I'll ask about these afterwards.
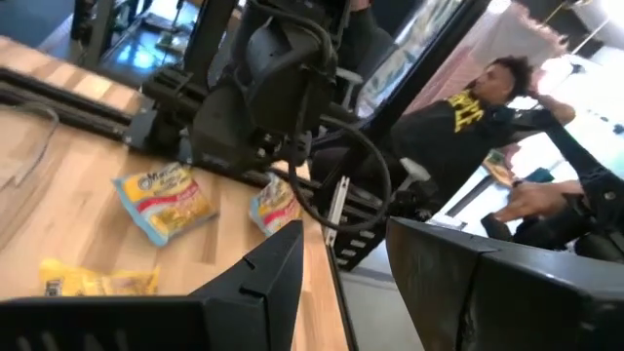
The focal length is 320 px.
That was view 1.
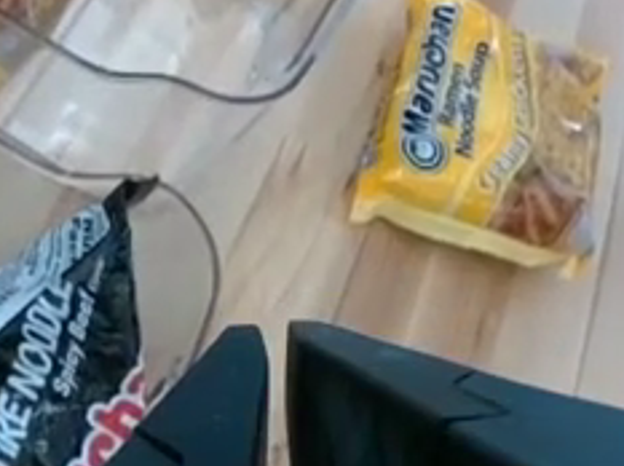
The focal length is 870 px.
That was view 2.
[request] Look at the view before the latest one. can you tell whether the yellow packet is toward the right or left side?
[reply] left
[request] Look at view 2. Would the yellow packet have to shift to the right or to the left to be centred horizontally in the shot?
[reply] left
